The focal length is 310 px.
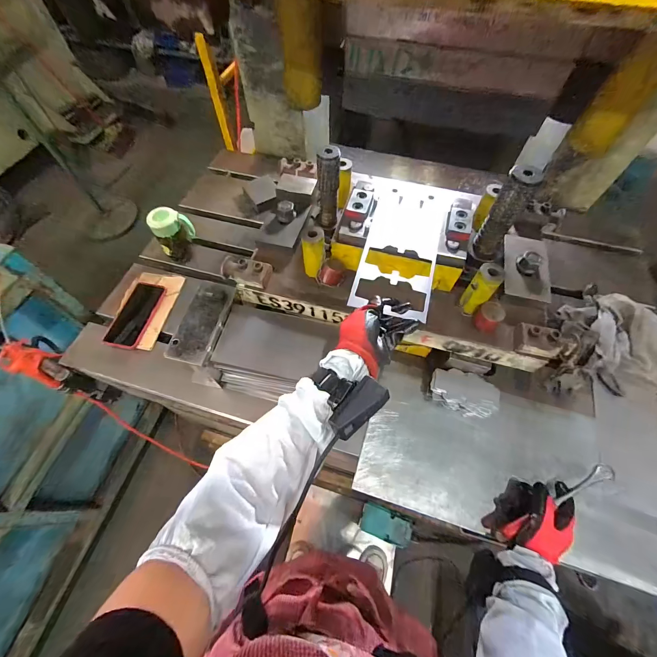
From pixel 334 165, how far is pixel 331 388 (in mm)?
374

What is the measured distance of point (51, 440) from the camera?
99.2cm

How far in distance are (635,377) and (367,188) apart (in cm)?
64.7

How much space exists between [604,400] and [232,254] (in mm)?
912

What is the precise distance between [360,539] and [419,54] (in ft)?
4.634

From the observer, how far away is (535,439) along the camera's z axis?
601mm

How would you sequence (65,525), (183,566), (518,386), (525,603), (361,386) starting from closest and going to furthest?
(183,566), (361,386), (525,603), (518,386), (65,525)

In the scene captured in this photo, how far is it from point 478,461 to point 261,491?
445 millimetres

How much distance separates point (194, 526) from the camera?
24.6 cm

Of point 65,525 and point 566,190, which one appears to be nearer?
point 566,190

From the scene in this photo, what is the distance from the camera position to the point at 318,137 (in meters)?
1.041

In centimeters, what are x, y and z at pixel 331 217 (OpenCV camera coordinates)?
(0.7, -22.1, 61.8)

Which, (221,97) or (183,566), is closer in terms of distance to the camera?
(183,566)

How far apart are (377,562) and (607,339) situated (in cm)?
106.0

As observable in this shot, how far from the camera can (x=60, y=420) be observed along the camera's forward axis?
1012 mm

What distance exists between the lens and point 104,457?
1258 millimetres

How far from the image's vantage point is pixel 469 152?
132.2 centimetres

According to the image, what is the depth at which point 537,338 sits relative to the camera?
510 millimetres

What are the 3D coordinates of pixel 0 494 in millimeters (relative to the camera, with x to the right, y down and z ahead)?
(-943, 478, 893)

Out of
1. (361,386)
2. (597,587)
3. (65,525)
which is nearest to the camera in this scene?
(361,386)

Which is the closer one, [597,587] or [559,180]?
[559,180]

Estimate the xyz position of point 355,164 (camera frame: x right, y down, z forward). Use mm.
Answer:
(115, -689, 1302)

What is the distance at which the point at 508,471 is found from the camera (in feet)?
1.844
